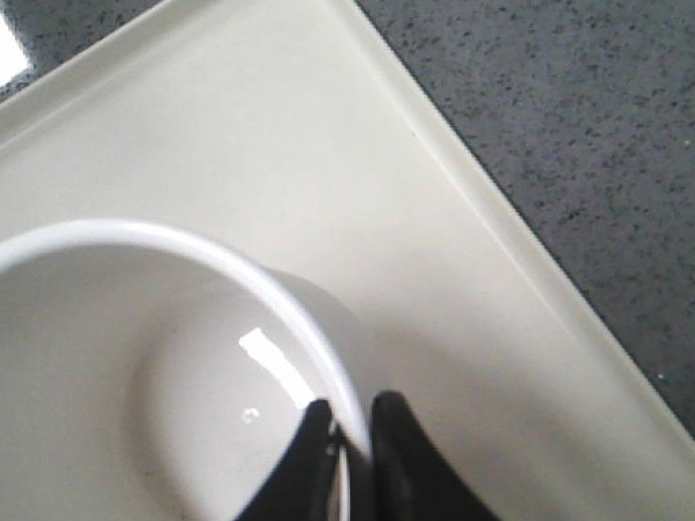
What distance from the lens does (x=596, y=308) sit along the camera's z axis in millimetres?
246

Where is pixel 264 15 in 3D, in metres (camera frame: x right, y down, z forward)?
(-0.035, -0.104, 0.286)

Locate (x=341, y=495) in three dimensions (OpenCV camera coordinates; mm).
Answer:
(-1, 29, 82)

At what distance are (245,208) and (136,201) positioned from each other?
0.045m

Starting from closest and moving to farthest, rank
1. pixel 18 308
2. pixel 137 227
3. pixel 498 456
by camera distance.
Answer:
1. pixel 137 227
2. pixel 18 308
3. pixel 498 456

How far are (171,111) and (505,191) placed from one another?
5.54 inches

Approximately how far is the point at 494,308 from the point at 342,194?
73mm

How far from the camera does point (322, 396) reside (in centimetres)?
18.4

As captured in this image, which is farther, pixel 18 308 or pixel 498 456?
pixel 498 456

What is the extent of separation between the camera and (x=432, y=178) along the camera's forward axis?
0.855 ft

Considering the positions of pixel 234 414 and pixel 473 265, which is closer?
pixel 234 414

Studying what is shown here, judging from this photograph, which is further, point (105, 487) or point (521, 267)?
point (521, 267)

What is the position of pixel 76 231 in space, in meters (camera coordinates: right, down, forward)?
(-0.046, -0.005, 0.115)

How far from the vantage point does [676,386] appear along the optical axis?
0.776ft

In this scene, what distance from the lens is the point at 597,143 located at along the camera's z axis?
260 millimetres

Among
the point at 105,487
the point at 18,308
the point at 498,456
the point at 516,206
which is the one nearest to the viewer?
the point at 18,308

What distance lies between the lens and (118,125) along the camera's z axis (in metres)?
0.282

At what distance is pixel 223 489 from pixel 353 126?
149 millimetres

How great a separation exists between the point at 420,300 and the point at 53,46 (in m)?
0.196

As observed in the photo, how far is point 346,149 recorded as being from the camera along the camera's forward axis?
0.878 feet

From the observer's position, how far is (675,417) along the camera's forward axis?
0.222 meters

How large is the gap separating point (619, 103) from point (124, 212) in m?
0.201

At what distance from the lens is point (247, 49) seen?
0.929 ft
